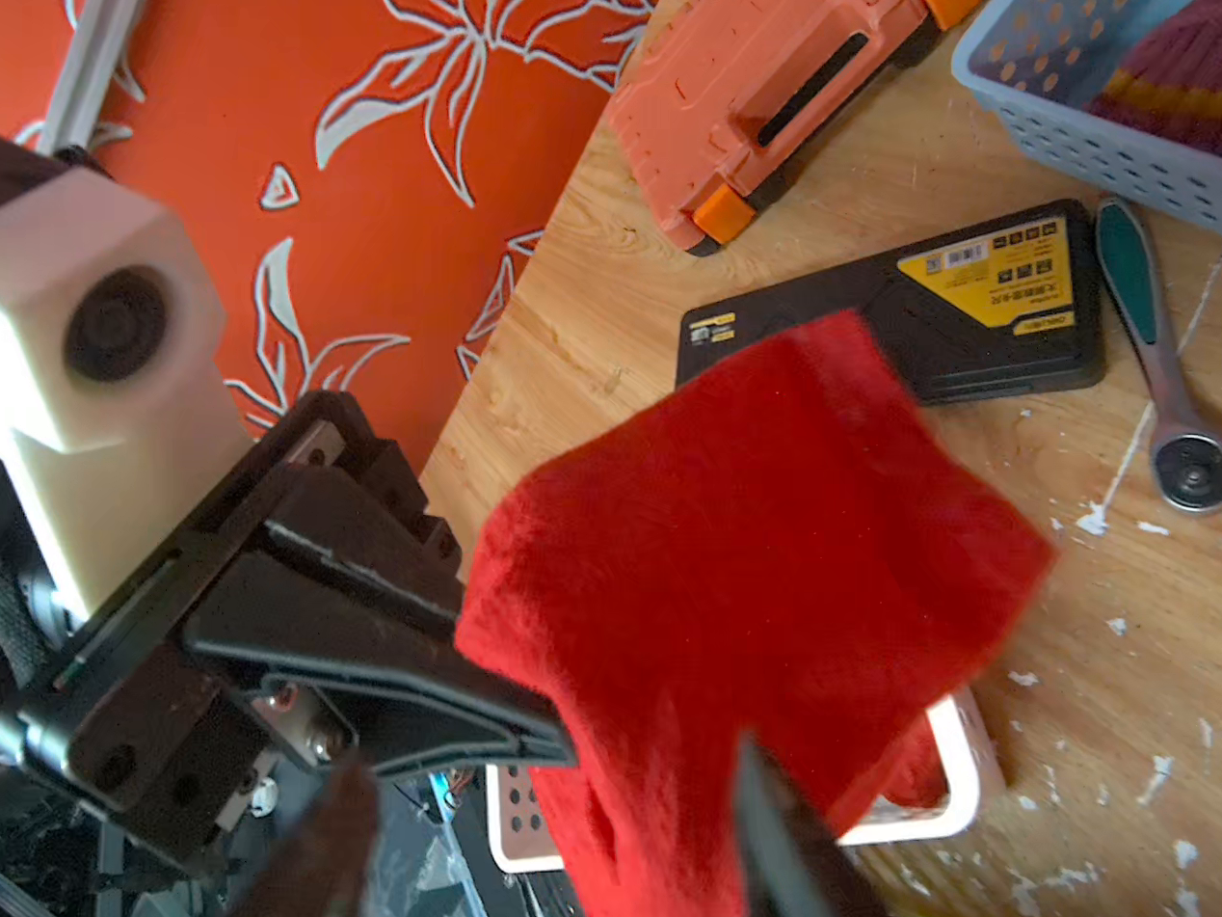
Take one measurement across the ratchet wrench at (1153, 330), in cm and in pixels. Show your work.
Actual span ≈ 15.0 cm
Edges: (1112, 196), (1209, 512)
Apparent span = √((1209 - 1112)² + (512 - 196)²) = 331 px
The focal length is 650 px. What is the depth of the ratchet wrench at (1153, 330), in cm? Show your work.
Depth = focal length × actual span / apparent span = 650 × 15.0 / 331 = 29.5 cm
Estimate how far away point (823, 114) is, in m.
0.45
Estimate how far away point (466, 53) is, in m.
0.67
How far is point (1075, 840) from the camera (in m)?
0.28
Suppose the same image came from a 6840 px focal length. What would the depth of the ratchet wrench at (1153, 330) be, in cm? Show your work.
Depth = focal length × actual span / apparent span = 6840 × 15.0 / 331 = 310.0 cm
